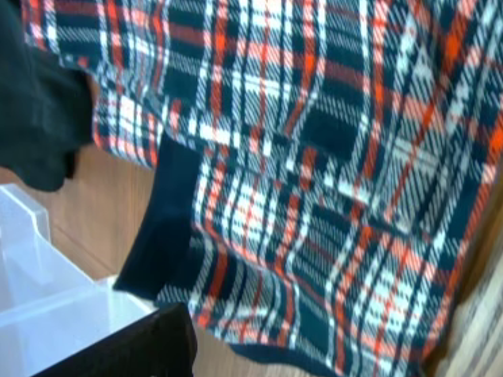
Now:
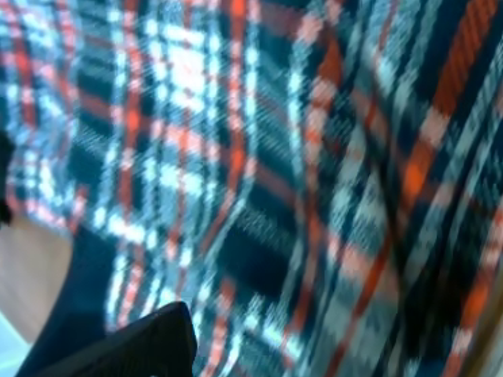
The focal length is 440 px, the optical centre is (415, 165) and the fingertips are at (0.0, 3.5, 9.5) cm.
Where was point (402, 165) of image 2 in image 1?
[443, 37]
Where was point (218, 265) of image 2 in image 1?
[301, 140]
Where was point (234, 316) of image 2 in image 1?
[315, 178]
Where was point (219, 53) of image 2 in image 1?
out of view
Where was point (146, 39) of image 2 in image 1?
out of view
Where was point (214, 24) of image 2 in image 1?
out of view
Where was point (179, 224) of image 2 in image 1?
[261, 122]
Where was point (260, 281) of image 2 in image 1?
[335, 146]
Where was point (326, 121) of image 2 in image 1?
[387, 10]
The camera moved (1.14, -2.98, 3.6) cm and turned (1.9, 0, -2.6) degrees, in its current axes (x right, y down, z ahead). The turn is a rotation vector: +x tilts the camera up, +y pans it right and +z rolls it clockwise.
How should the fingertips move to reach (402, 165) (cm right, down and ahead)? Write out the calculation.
Same point in image 1: (443, 37)
Lens distortion: small
With the camera's turn undone = (443, 37) rotated by (-1.9, 0, 2.6) degrees = (448, 54)
Shift in y = 54 - 165 = -111 px
Pixels from centre = 54 - 165 = -111 px
Depth = (focal length · move down - pixels from centre · move ahead) / shift = (440 · (-2.98) - (-111) · 3.6) / (-111) = (-1311.2 - (-399.6)) / (-111) = -911.6 / (-111) = 8.2 cm
Right of the camera = (x - centre x) · depth / focal length = (402 - 415) · 8.2 / 440 = -0.2 cm
Down from the camera = (y - centre y) · depth / focal length = (165 - 165) · 8.2 / 440 = 0.0 cm
Offset = (right, down, depth) - fingertips = (-0.2, 0.0, 8.2) - (0.0, 3.5, 9.5) = (-0.2, -3.5, -1.3) cm
Is that point where the fingertips would close? no
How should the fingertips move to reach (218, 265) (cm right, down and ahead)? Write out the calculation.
Same point in image 1: (301, 140)
Lens distortion: small
With the camera's turn undone = (301, 140) rotated by (-1.9, 0, 2.6) degrees = (302, 149)
Shift in y = 149 - 265 = -116 px
Pixels from centre = 149 - 165 = -16 px
Depth = (focal length · move down - pixels from centre · move ahead) / shift = (440 · (-2.98) - (-16) · 3.6) / (-116) = (-1311.2 - (-57.6)) / (-116) = -1253.6 / (-116) = 10.8 cm
Right of the camera = (x - centre x) · depth / focal length = (218 - 415) · 10.8 / 440 = -4.8 cm
Down from the camera = (y - centre y) · depth / focal length = (265 - 165) · 10.8 / 440 = 2.5 cm
Offset = (right, down, depth) - fingertips = (-4.8, 2.5, 10.8) - (0.0, 3.5, 9.5) = (-4.8, -1.0, 1.3) cm
Is that point where the fingertips would close? no
